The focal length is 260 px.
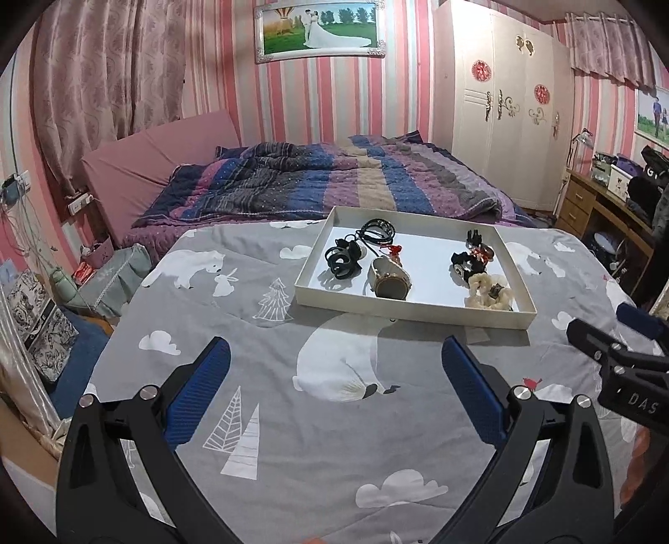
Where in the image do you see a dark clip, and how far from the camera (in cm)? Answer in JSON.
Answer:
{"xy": [475, 239], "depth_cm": 44.0}

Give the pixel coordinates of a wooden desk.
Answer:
[602, 205]

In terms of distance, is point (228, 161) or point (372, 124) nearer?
point (228, 161)

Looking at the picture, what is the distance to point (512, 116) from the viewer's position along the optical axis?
1.737m

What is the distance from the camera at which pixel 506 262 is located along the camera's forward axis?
1.240 feet

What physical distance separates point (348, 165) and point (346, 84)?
1437 millimetres

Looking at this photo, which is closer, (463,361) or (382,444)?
(463,361)

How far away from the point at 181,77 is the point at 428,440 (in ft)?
8.124

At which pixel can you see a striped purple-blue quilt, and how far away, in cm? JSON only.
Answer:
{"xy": [335, 176], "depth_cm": 141.2}

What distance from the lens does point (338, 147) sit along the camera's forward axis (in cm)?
216.3

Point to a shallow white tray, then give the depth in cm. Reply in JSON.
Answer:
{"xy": [402, 312], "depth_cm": 30.8}

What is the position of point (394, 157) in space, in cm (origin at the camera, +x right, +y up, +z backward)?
(44.6, 81.3, -177.0)

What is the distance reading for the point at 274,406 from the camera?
229mm

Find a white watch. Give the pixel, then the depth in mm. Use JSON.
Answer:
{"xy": [391, 278], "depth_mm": 319}

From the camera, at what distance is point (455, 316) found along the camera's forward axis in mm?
292

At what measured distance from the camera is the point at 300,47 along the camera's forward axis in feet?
6.359

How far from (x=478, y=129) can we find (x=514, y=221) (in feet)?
4.684

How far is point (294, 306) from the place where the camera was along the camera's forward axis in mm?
341

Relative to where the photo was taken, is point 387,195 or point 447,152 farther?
point 447,152

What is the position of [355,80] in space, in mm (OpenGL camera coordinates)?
(226, 1963, -2200)

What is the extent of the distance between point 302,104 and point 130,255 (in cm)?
229.1

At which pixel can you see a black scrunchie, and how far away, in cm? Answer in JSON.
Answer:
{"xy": [464, 262], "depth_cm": 38.1}

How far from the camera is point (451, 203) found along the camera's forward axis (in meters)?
1.086
